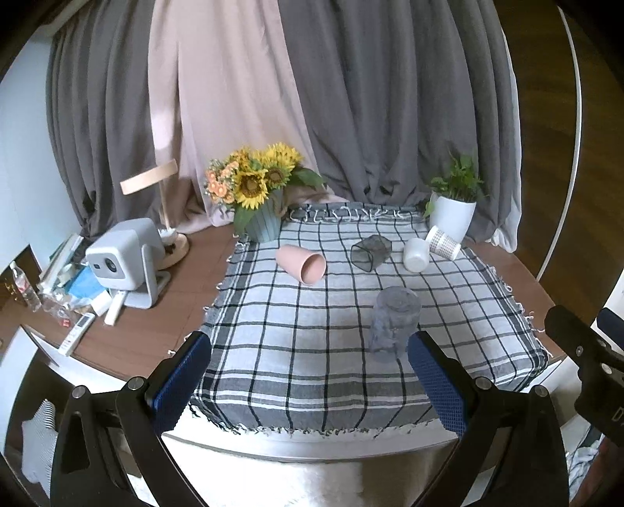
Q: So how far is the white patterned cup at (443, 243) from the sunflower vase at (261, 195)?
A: 476 mm
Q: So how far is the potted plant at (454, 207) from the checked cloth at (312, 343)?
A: 500 mm
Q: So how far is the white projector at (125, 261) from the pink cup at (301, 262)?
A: 380 mm
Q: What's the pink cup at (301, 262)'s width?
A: 70 mm
